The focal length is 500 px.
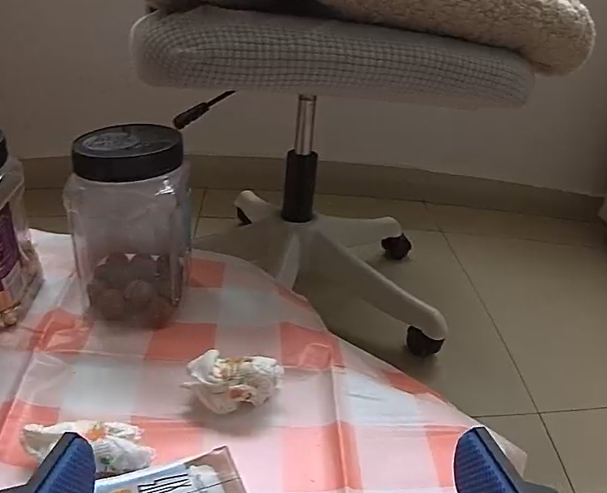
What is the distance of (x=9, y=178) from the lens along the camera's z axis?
0.373 metres

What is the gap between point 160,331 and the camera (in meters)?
0.418

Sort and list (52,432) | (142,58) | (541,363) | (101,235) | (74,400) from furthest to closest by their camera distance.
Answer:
1. (541,363)
2. (142,58)
3. (101,235)
4. (74,400)
5. (52,432)

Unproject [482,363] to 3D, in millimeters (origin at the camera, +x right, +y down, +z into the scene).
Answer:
(314, 195, 818)

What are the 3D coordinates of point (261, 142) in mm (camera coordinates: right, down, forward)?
(-104, -270, 1275)

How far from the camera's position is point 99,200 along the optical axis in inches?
14.19

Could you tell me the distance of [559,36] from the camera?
1.685 feet

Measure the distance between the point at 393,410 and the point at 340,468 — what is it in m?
0.072

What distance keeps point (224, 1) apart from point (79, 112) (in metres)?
0.848

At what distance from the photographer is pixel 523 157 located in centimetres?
132.1

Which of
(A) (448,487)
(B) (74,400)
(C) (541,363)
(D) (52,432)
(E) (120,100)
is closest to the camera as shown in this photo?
(D) (52,432)

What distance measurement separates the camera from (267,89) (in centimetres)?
46.0

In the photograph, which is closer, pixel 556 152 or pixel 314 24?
pixel 314 24

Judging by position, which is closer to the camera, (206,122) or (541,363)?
(541,363)

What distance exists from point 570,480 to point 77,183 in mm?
735

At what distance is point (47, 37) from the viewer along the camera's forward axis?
1043 mm

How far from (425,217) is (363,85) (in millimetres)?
850

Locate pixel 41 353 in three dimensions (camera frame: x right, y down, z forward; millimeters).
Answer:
(-217, 84, 370)

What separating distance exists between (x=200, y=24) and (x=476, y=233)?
980mm

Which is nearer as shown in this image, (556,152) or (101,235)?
(101,235)

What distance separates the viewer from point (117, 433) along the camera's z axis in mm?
291

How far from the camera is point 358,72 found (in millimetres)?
457
